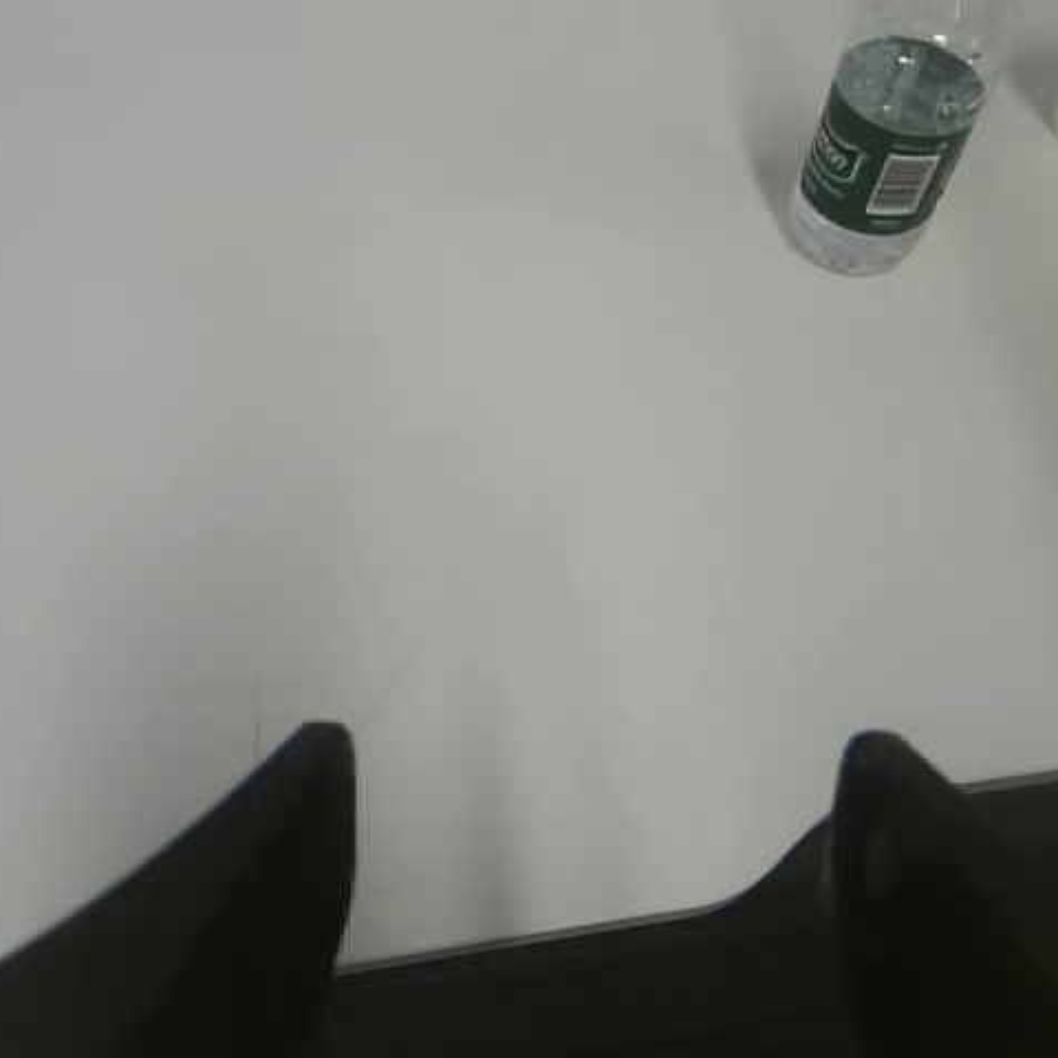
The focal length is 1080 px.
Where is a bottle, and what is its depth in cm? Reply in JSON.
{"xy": [920, 67], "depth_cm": 37.2}
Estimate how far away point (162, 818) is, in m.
0.320
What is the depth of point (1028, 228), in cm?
47.5
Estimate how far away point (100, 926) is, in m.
0.078
